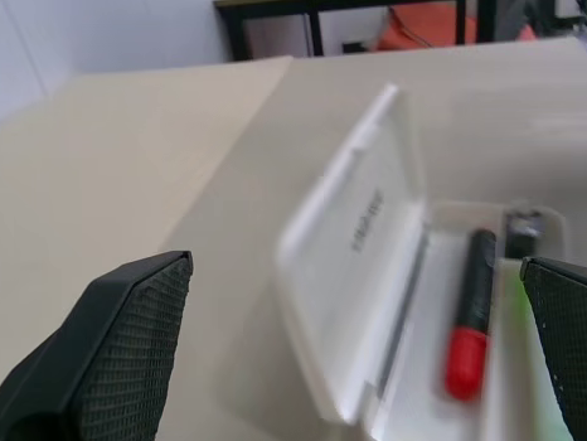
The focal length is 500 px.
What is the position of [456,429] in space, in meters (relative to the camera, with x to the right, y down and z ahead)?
(0.071, 0.091, 0.210)

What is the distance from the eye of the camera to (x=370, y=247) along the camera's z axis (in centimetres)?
24.3

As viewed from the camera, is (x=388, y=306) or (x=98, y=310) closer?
(x=98, y=310)

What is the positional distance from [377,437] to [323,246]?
89mm

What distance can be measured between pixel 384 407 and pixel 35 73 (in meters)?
0.761

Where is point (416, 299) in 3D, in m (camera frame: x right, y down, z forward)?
(0.070, 0.045, 0.278)

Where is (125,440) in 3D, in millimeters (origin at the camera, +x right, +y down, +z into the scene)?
(-23, 31, 69)

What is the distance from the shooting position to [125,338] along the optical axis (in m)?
0.070

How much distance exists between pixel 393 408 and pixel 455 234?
140 mm

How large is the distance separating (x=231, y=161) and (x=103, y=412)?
455 mm

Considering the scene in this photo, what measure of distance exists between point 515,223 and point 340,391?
17.2 cm

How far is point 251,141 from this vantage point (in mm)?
542

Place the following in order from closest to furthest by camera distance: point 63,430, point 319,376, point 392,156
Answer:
point 63,430, point 319,376, point 392,156

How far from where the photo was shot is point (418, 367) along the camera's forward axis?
239 mm

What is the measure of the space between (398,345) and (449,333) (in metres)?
0.028

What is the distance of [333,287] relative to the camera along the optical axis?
0.660 ft

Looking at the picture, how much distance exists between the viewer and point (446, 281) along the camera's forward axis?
28.8cm

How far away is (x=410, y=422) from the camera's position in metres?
0.215

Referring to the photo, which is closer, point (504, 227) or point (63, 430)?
point (63, 430)

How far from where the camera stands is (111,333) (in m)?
0.067

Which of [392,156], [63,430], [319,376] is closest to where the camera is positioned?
[63,430]

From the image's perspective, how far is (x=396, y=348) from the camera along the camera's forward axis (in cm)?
24.7

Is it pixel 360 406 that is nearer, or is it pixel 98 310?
pixel 98 310
